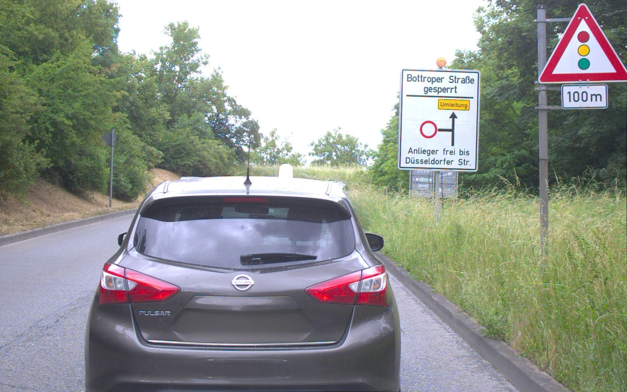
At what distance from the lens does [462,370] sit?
29.7 ft

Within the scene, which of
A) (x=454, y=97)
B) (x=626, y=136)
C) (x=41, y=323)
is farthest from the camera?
(x=626, y=136)

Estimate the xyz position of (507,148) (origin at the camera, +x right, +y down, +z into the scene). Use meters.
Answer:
(6.19, -1.36, 35.30)

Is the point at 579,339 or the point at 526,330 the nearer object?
the point at 579,339

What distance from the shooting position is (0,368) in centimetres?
882

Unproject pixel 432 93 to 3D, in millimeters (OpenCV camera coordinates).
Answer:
(2399, -1940, 22192)

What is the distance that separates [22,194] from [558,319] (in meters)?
27.1

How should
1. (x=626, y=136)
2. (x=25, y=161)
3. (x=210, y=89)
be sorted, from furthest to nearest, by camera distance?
(x=210, y=89) > (x=626, y=136) > (x=25, y=161)

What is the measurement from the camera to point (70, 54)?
3608 centimetres

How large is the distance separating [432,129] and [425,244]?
5.65m

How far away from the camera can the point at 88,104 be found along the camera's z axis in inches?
1328

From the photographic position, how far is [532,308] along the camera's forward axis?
8.71 meters

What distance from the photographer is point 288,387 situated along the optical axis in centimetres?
576

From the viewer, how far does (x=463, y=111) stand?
72.9 feet

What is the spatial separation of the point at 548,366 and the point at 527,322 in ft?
3.57

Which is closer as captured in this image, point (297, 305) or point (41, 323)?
point (297, 305)

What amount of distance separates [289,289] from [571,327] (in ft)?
10.3

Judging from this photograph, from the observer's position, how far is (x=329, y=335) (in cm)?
582

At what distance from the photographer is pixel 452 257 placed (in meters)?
14.1

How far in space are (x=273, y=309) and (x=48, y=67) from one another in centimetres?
2890

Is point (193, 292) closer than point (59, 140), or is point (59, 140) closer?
point (193, 292)

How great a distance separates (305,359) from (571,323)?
3.15 metres

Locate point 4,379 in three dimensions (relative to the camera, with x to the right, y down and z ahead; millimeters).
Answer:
(-2286, 1382, 8330)
